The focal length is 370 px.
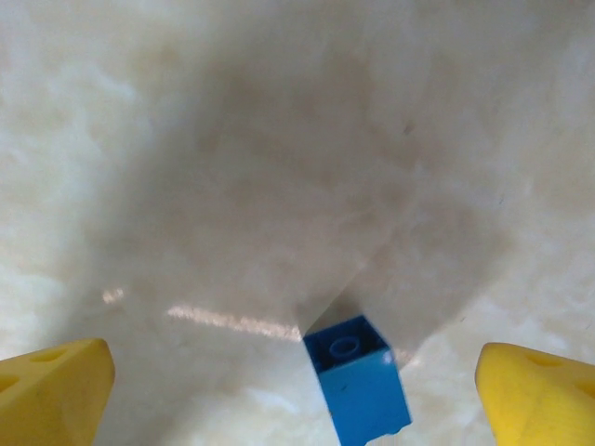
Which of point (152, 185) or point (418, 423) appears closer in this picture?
point (152, 185)

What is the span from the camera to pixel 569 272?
0.187m

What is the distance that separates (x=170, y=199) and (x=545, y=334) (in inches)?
7.89

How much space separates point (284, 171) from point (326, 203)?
23 mm

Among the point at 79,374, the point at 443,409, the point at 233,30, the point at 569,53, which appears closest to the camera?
the point at 79,374

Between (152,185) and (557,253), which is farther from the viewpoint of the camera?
(557,253)

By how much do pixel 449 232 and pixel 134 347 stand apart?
15.4 centimetres

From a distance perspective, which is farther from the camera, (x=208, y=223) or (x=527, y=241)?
(x=527, y=241)

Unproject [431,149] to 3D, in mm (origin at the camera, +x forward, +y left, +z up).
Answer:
(166, -64, 35)

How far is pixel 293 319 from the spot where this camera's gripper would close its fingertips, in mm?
76

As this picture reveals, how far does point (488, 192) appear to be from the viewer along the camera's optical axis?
173 mm

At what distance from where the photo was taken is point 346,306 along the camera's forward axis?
172mm

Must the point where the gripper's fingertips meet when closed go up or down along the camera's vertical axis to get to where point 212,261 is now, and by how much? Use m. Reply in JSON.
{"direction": "up", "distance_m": 0.019}

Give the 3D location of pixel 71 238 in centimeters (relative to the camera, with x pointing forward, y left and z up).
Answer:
(14.9, 9.0, -0.5)

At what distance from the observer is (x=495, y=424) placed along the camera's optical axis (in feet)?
0.278

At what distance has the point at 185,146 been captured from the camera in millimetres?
150

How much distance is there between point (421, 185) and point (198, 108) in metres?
0.104

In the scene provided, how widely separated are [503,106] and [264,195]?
0.118m

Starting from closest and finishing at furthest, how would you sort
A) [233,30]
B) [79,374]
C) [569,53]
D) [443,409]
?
[79,374]
[233,30]
[569,53]
[443,409]

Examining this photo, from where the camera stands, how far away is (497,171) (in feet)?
0.565

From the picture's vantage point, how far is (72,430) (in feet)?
0.260

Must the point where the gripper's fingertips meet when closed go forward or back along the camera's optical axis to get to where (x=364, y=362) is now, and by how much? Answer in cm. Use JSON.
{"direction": "forward", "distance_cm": 5.0}

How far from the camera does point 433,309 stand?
0.179m

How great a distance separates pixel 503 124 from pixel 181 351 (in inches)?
7.12

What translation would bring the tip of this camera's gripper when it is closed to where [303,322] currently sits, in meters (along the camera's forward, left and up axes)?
(0.076, -0.005, -0.011)

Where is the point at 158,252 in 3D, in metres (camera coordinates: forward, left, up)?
(0.155, 0.056, -0.011)

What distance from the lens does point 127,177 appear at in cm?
14.8
